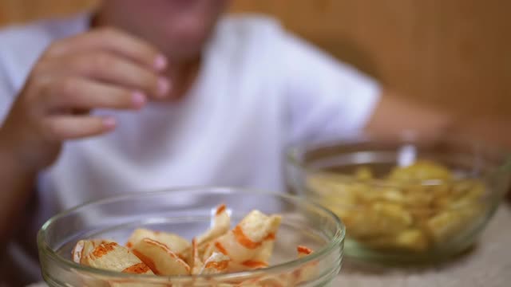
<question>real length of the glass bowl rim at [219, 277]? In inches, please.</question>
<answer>about 6.9 inches</answer>
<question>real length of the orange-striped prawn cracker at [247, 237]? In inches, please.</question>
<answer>about 2.0 inches</answer>
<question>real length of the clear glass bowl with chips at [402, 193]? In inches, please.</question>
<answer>about 6.2 inches</answer>
